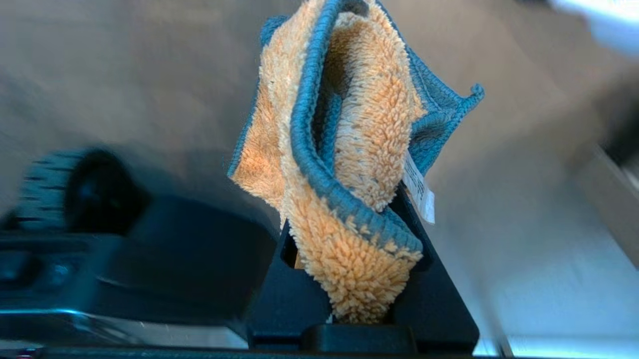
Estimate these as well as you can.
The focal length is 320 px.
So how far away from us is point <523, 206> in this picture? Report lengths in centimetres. 53.8cm
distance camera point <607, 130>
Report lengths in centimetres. 43.3cm
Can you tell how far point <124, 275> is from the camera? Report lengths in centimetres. 30.3cm
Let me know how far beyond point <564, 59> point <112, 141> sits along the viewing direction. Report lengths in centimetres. 8.8cm
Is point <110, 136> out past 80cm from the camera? Nope
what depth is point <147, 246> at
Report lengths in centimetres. 34.0cm
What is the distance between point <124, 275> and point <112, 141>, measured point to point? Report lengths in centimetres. 23.0cm
